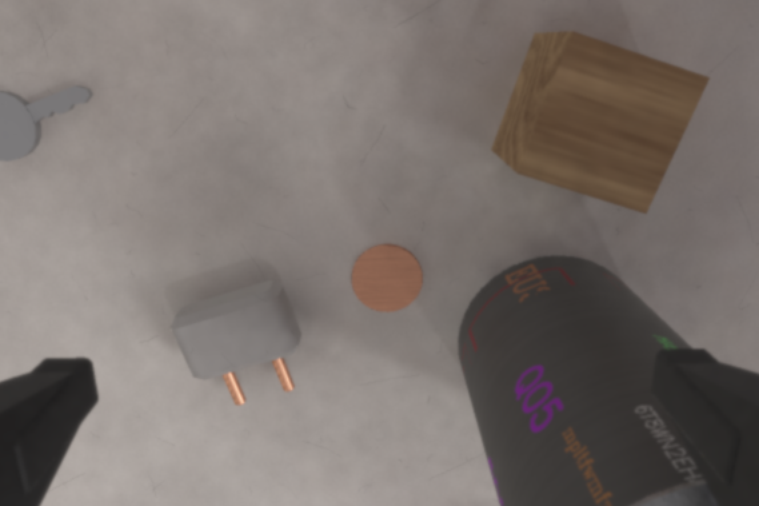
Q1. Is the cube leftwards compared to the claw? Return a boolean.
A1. False

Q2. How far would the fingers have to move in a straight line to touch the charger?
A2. 10.8 cm

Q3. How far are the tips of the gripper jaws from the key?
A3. 15.8 cm

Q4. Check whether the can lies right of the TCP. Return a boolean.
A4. True

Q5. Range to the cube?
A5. 16.3 cm

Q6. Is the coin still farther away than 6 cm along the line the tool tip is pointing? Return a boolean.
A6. True

